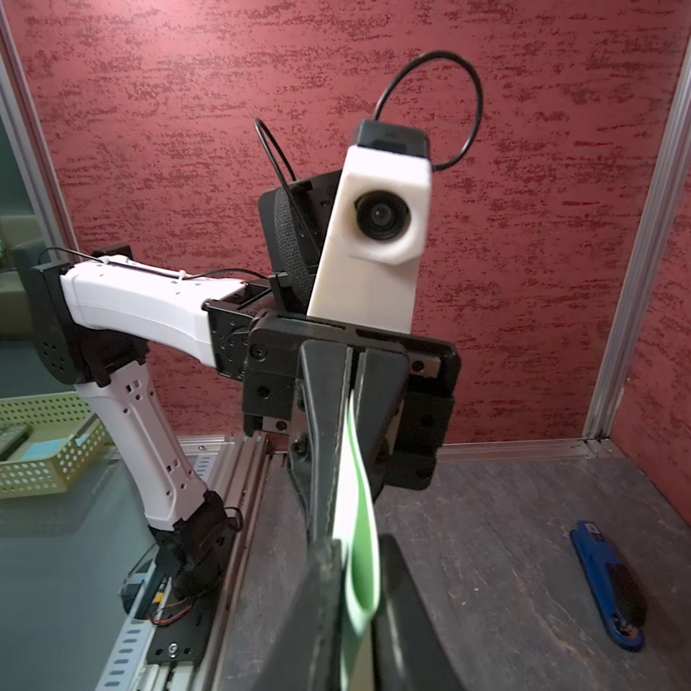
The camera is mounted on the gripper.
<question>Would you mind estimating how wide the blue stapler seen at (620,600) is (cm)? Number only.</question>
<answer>5.6</answer>
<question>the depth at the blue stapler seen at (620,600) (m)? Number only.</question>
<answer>0.485</answer>
